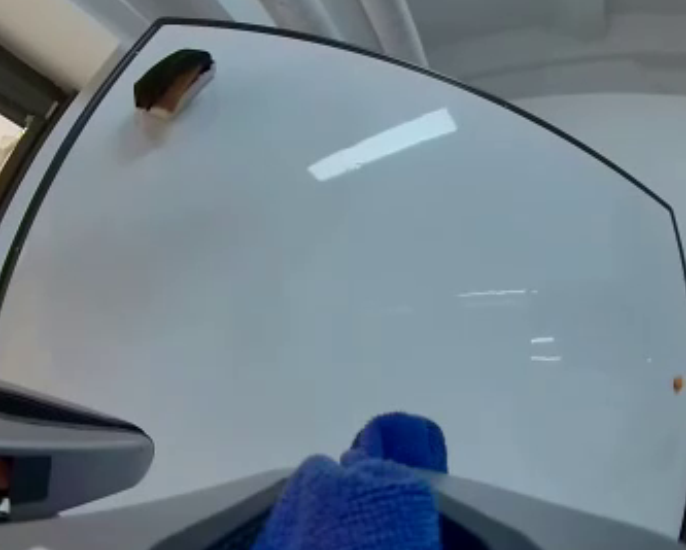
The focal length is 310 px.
6 inches — is pixel 157,237 closer than that to the camera? Answer yes or no. no
From the camera, how far is pixel 577,268, in inches? 17.2
Kindly provide the distance between pixel 244,101 and pixel 307,266. Measure in inches. 9.8
Tell me the distance from the camera to pixel 244,101. Measure in inches. 15.3
For pixel 223,149 and pixel 524,200, whose distance to the camera is larger? pixel 524,200
